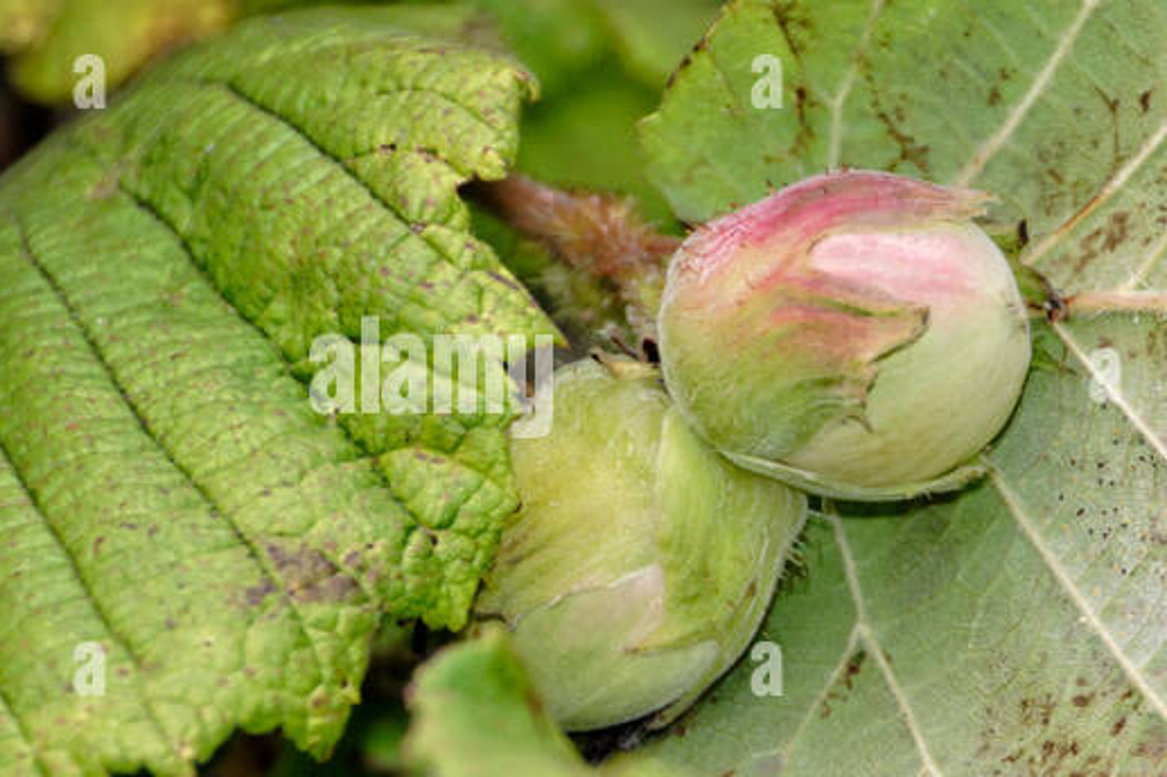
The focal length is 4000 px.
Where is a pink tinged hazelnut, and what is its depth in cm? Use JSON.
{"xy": [845, 335], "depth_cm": 18.8}
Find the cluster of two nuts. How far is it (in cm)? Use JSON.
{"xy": [752, 432], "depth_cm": 19.2}
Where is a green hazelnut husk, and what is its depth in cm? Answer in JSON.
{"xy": [633, 549], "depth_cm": 19.1}
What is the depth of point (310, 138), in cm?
20.5
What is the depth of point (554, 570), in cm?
19.2
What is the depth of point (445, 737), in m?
0.17
